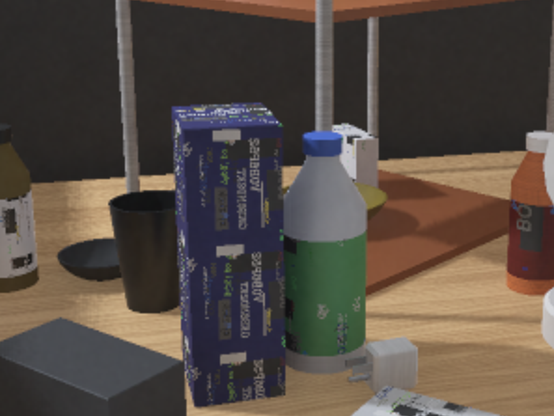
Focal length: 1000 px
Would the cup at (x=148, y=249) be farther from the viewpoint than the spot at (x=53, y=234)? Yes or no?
No
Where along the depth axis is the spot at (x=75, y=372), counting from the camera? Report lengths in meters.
About 0.666 metres
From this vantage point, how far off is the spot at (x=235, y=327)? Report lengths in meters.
About 0.732 metres
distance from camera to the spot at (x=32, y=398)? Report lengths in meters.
About 0.681 metres
